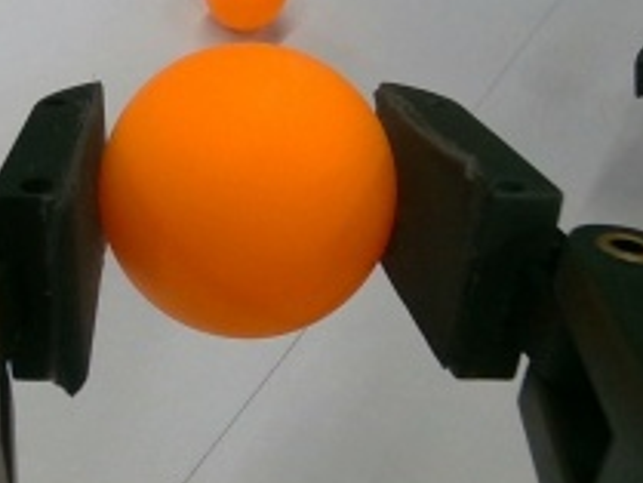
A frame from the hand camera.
The z-distance from the camera to the spot at pixel (204, 32) is 32.0 cm.
The spot at pixel (312, 438) lies at roughly 22.8 cm from the camera.
The estimated depth of the spot at pixel (189, 379) from the camera is 22.9 cm.
Straight-line distance, the spot at pixel (509, 139) to the spot at pixel (152, 355): 18.7 cm.
From where the picture was taken, the spot at pixel (509, 139) is about 31.8 cm away.
From the viewpoint of this photo, the spot at pixel (29, 170) is 7.9 cm away.
From the lens, the spot at pixel (152, 355) is about 23.0 cm away.
Measured from the camera, the spot at pixel (383, 453) is 23.1 cm away.
